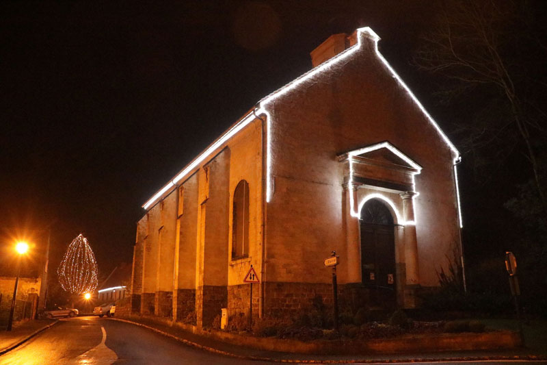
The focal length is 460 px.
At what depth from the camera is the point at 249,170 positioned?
19.1m

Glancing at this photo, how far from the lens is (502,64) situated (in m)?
20.8

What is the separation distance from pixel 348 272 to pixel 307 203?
319 cm

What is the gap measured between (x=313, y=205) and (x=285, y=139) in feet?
9.38

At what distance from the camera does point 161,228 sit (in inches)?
1138

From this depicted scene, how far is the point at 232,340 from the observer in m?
15.4

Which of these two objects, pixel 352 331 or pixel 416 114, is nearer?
pixel 352 331

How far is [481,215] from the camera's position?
85.4 feet

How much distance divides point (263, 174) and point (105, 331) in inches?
414

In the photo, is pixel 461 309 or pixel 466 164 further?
pixel 466 164

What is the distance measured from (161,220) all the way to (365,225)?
15.7 m

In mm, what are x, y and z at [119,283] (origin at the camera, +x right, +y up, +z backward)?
(-20121, -13265, -60188)

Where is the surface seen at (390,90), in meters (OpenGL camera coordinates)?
(5.72, 4.49, -22.52)

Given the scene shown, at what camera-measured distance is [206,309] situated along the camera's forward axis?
62.5ft

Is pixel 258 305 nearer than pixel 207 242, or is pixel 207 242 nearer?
pixel 258 305

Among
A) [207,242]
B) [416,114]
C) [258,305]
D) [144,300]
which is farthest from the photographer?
[144,300]

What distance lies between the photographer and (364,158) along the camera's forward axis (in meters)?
19.5

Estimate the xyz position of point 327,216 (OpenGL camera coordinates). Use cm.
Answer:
(218, -136, -1861)

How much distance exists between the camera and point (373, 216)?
20.5m

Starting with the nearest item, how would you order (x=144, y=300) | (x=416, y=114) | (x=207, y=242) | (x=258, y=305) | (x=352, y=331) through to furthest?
(x=352, y=331) < (x=258, y=305) < (x=207, y=242) < (x=416, y=114) < (x=144, y=300)

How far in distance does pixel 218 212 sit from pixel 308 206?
426cm

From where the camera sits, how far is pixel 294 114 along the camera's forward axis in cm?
1886

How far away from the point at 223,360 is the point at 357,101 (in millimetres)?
13329
